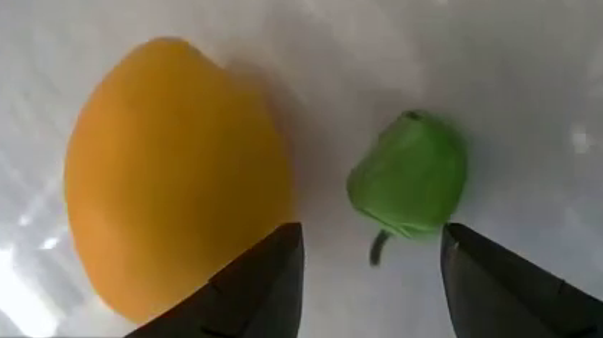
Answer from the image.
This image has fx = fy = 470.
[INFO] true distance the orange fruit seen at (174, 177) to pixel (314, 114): 5 cm
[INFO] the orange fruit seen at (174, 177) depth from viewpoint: 11 cm
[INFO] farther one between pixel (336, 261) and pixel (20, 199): pixel (20, 199)
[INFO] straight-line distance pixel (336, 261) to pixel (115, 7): 11 cm
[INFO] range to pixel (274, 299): 7 cm
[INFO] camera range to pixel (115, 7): 16 cm
